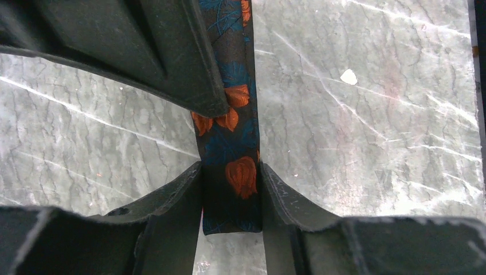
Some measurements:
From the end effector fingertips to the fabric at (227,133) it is 2.4 centimetres.
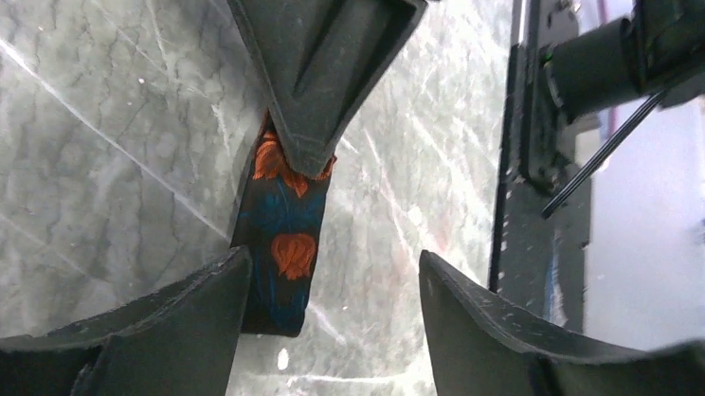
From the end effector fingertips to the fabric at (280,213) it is 3.1 centimetres.
